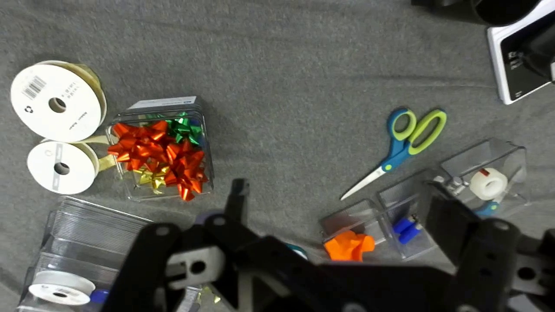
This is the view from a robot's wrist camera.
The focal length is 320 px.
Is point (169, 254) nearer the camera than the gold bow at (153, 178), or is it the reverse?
point (169, 254)

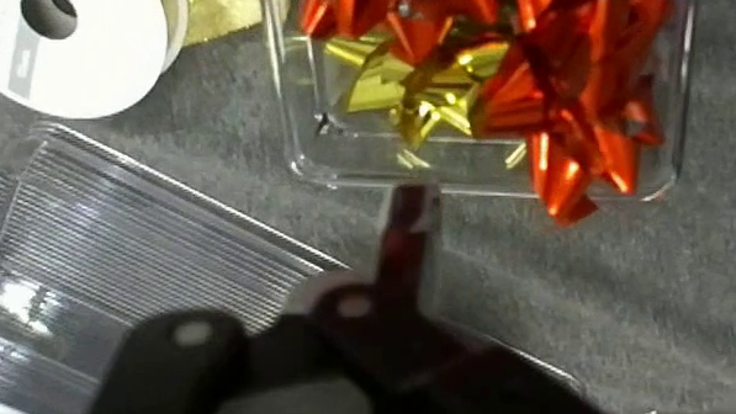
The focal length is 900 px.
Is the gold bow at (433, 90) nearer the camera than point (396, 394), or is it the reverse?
point (396, 394)

